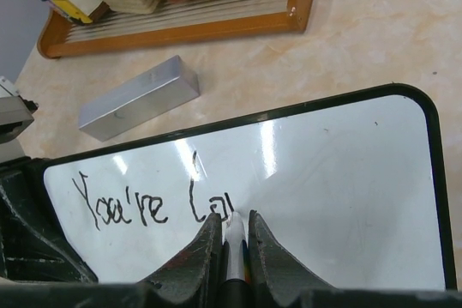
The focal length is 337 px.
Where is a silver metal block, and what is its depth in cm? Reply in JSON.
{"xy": [140, 96], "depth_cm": 41.5}
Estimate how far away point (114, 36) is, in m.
0.522
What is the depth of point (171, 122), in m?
0.437
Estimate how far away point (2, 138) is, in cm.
27.8
